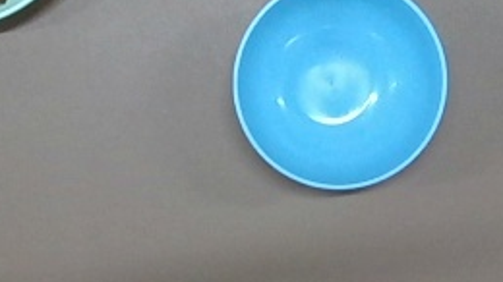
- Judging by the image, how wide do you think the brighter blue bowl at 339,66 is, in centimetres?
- 13.6 centimeters
